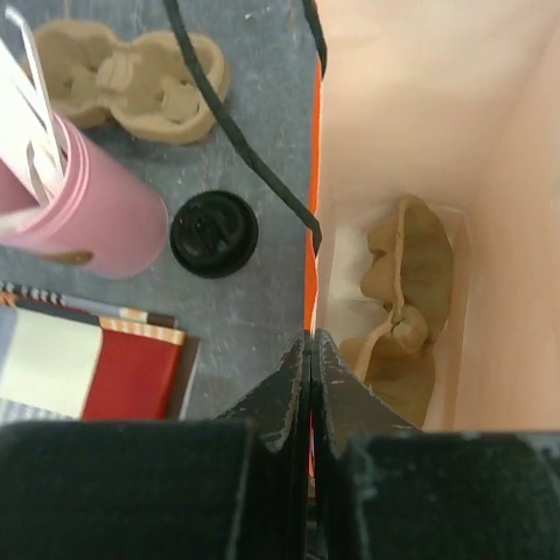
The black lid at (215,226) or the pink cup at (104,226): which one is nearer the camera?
The pink cup is the nearer one.
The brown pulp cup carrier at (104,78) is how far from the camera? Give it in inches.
17.2 in from the camera.
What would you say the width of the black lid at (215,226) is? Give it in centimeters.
My estimate is 8.5 cm.
